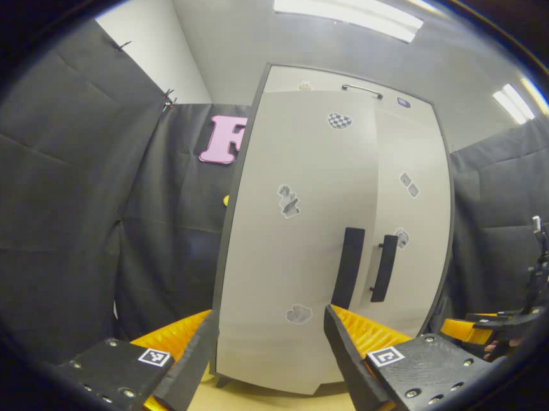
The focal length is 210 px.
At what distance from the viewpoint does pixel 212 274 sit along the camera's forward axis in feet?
2.687

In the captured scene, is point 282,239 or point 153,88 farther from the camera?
point 153,88

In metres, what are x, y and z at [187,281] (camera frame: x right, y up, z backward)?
(-0.398, -0.394, -0.805)

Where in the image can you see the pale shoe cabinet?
(310,248)

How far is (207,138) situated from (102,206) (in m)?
0.680

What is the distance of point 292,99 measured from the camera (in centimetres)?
40.6

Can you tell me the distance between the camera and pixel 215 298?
1.192 feet

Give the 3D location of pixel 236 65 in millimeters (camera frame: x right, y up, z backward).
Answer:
(-428, 1880, -1806)

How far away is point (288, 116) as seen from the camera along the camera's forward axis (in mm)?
401

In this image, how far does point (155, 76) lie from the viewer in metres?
1.150

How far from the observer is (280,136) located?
1.305 ft

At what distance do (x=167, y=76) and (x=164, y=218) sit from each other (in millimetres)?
1582

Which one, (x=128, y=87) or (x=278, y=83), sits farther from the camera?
(x=128, y=87)

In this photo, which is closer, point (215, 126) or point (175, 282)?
point (175, 282)

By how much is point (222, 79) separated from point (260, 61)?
61.0cm

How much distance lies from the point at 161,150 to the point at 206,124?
0.301m

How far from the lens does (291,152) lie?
1.252ft

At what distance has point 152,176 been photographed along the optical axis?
911mm
